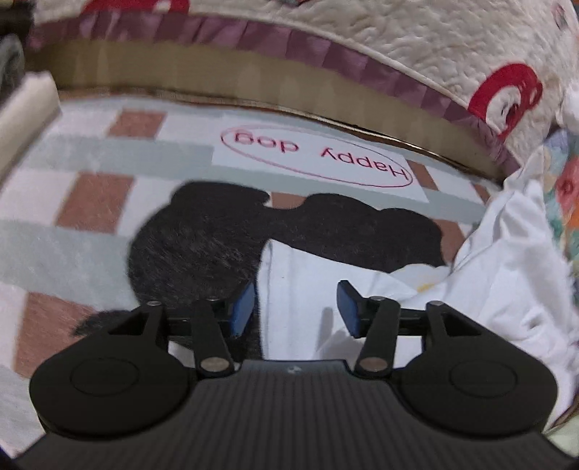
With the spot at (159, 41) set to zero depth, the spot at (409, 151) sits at 166mm.
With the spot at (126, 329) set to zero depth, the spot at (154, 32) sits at 185mm.
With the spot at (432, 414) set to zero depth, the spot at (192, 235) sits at 172mm.
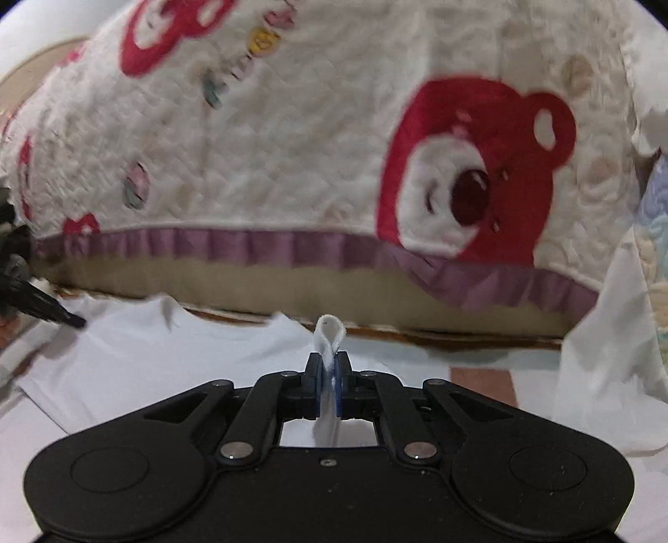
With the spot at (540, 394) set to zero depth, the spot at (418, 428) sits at -183mm.
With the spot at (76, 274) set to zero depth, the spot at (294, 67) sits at -279mm.
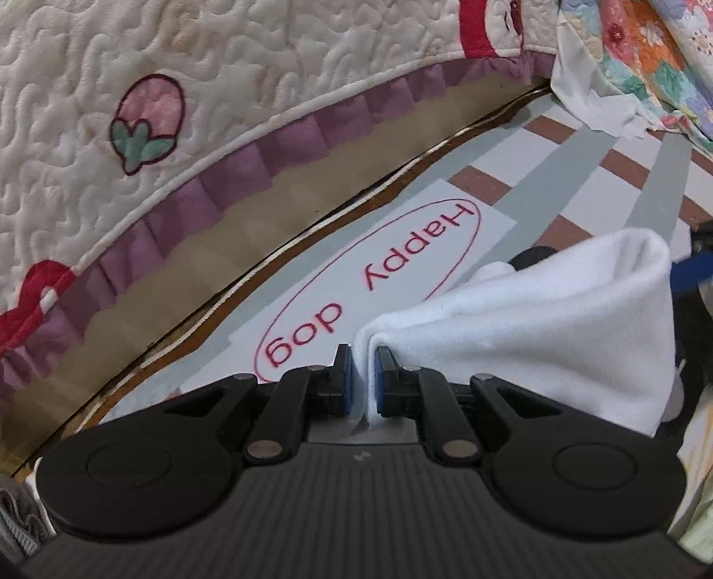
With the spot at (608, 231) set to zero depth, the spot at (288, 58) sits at -53mm.
